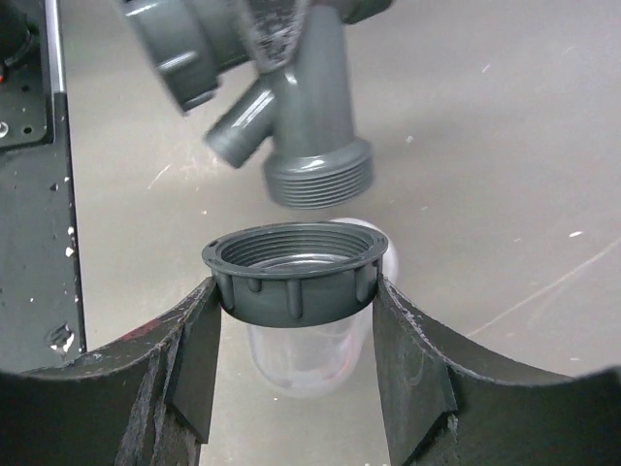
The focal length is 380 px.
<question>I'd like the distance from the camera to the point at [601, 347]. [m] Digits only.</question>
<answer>0.294</answer>
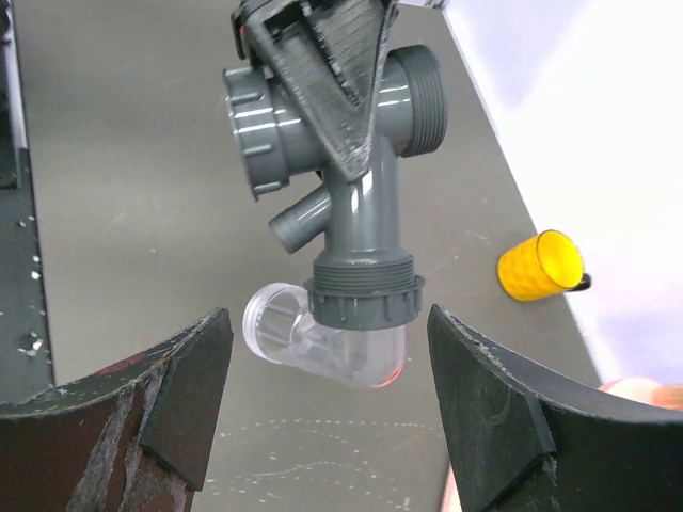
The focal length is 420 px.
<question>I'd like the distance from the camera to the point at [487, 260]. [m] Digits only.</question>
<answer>0.646</answer>
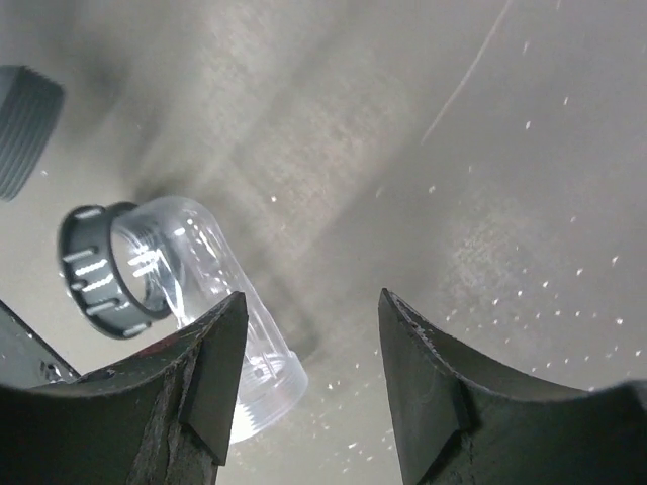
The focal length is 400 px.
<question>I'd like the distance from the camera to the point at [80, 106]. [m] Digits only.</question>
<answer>0.213</answer>
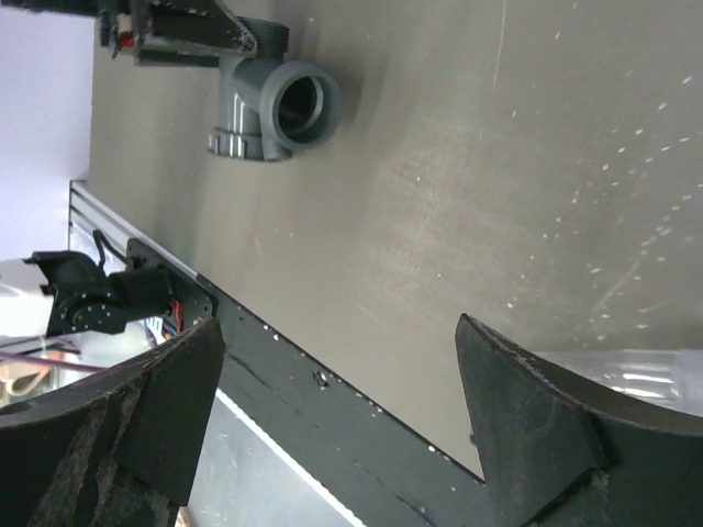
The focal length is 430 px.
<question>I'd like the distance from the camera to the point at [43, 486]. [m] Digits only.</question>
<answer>0.060</answer>
